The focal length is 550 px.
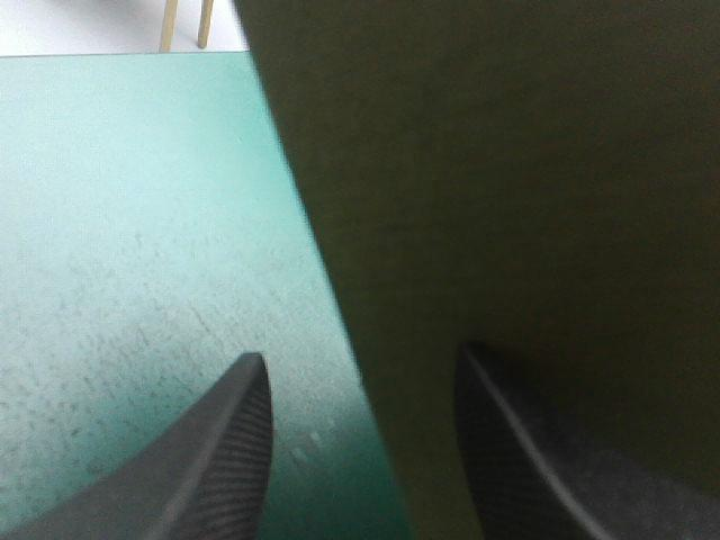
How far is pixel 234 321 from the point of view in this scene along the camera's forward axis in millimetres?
453

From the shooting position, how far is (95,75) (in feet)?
1.814

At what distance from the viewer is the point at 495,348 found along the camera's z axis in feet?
0.385

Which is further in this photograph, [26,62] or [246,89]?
[246,89]

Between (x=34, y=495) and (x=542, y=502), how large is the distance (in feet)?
1.093

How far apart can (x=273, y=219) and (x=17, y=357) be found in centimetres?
26.5

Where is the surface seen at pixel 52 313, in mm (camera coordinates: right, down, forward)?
(-206, 48, 381)

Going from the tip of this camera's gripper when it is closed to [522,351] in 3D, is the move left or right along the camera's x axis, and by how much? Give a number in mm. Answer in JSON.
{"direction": "right", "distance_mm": 32}

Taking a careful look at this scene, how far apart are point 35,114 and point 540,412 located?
51.0cm

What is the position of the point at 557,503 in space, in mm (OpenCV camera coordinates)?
(23, 30, 65)

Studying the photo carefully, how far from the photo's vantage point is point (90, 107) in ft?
1.705

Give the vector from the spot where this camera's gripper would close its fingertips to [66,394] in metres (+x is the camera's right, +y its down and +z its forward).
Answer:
(-0.185, 0.065, 0.237)

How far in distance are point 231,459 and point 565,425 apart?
0.052 meters

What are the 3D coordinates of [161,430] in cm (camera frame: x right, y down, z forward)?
(-12.9, 12.5, 37.2)

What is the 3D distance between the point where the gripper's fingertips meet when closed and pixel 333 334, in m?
0.387

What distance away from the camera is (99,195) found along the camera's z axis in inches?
18.08

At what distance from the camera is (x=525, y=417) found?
85 millimetres

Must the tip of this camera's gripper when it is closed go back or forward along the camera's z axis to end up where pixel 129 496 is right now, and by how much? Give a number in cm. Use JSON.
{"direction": "back", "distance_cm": 5.1}

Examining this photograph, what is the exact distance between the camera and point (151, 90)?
589 millimetres

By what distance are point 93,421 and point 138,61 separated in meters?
0.407

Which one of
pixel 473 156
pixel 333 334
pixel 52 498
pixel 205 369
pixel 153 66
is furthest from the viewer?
pixel 153 66

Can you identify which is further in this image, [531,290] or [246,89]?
[246,89]

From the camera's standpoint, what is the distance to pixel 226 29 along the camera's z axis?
2307mm

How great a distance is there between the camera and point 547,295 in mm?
107

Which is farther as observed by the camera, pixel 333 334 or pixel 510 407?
pixel 333 334

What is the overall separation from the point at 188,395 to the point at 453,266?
0.333 metres

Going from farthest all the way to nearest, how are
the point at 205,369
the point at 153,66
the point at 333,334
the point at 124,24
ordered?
1. the point at 124,24
2. the point at 153,66
3. the point at 333,334
4. the point at 205,369
